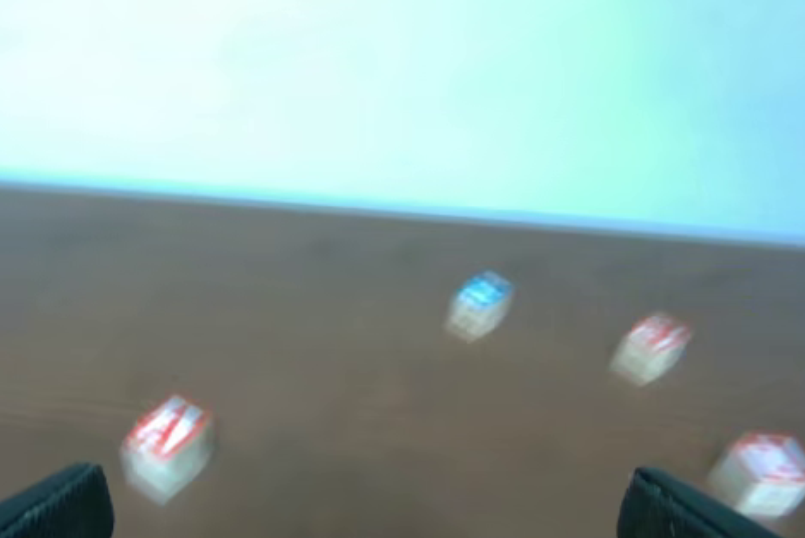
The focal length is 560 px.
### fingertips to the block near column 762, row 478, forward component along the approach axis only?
I'd say 16.2 centimeters.

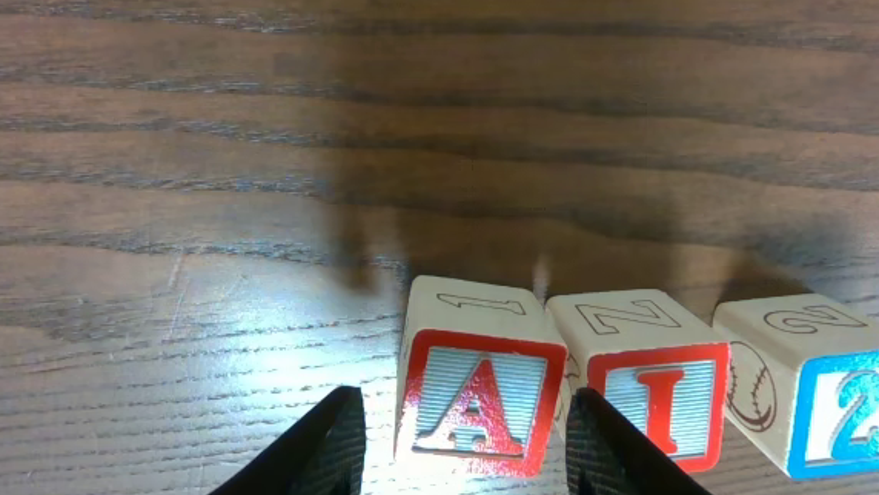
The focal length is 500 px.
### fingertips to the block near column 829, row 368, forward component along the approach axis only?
I'd say 0.8 centimeters.

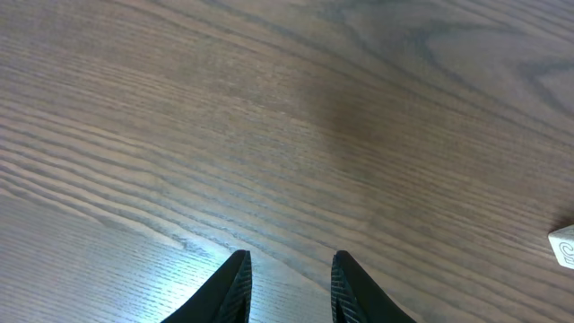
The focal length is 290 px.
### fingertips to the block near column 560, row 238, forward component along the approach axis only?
I'd say 12.7 centimeters.

